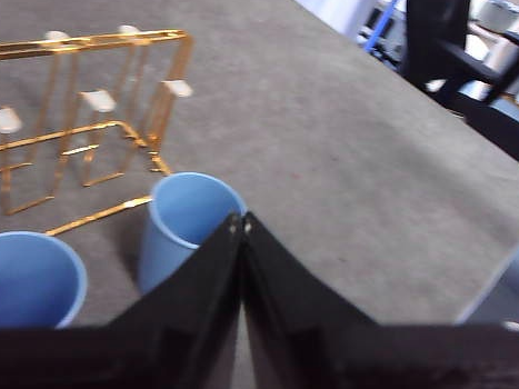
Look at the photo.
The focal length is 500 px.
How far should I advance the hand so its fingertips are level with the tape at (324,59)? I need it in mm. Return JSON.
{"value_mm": null}
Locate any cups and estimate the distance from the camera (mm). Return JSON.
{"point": [10, 280], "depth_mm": 352}
